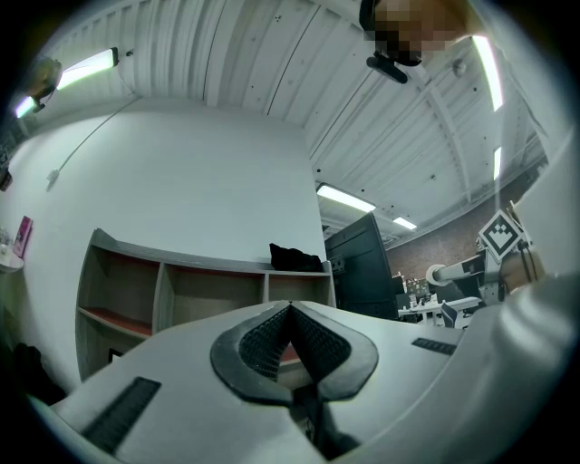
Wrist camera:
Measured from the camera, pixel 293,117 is 132 centimeters away.
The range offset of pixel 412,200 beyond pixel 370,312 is 189 centimeters.
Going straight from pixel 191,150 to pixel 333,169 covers 195 centimeters.
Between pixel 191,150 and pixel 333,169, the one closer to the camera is pixel 191,150.
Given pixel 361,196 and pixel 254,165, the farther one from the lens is pixel 361,196.
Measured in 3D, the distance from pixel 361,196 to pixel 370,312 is 241 centimeters.
